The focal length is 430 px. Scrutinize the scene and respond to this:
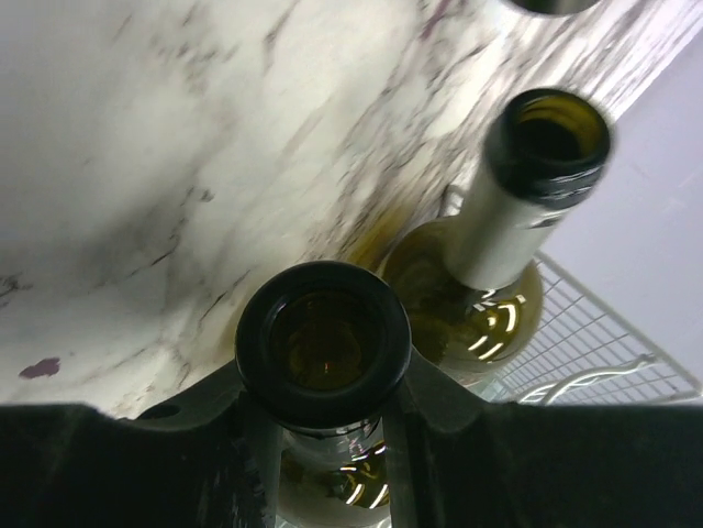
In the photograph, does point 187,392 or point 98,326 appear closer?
point 187,392

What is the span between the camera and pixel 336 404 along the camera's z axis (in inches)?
3.35

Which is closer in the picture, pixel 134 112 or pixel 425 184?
pixel 134 112

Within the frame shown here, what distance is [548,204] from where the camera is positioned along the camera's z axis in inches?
4.07

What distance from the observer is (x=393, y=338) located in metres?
0.09

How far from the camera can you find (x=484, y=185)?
11.2 centimetres

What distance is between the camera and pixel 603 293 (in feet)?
1.84

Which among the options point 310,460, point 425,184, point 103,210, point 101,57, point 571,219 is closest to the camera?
point 101,57

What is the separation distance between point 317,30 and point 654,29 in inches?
13.19

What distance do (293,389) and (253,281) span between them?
0.246 feet

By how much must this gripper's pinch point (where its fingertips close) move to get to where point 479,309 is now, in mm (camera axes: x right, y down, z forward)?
(55, -3, 21)

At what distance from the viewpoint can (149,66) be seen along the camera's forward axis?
0.07 m

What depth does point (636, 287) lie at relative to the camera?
54.3 cm

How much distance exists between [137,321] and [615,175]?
1.931ft

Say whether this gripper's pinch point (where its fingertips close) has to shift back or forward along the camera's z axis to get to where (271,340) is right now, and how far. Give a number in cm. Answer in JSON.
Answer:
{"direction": "back", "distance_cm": 5.7}

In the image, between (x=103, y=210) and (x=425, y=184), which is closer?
(x=103, y=210)

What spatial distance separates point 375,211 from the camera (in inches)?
7.38

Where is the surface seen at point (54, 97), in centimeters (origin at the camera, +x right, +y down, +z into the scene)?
(-4.6, -2.6, 6.5)

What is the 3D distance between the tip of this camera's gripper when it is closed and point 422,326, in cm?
4.6

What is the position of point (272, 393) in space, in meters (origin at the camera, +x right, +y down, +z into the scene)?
(-0.016, 0.025, 0.085)

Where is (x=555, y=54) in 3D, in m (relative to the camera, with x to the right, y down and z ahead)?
(0.096, -0.102, 0.204)

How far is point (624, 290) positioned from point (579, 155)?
54.2 centimetres

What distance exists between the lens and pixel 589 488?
30mm

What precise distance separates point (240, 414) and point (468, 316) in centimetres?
11.9

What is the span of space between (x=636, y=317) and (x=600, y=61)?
39.6cm

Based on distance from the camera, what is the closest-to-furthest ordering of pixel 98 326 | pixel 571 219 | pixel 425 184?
pixel 98 326, pixel 425 184, pixel 571 219

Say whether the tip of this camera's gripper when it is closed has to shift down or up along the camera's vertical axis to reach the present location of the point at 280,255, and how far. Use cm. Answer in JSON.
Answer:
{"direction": "up", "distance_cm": 2.4}
